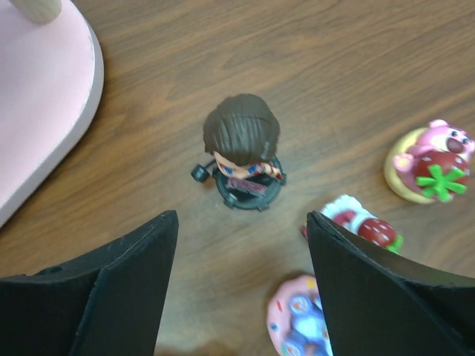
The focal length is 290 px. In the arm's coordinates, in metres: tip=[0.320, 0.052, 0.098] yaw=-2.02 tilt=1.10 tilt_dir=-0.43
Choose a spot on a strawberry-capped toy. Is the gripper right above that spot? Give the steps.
Strawberry-capped toy: at (426, 166)
Spot straight below the gripper: (247, 228)
Gap right in the image ≈ 0.119 m
Gap up in the image ≈ 0.036 m
Image right, in the arm's axes = (cos(yaw), sin(yaw)) = (cos(-2.02), sin(-2.02)) = (-0.434, -0.901)
Image up, in the arm's axes = (-sin(yaw), cos(yaw)) = (0.901, -0.434)
Move = gap right * image right + gap up * image up = 0.119 * (-0.434, -0.901) + 0.036 * (0.901, -0.434) = (-0.019, -0.123) m
Goal = tip + move = (0.320, 0.052) + (-0.019, -0.123) = (0.301, -0.071) m
Distance to move = sqrt((-0.019)^2 + (-0.123)^2) = 0.124 m
Lined up (within 0.02 m)? 0.124 >= 0.02, so no
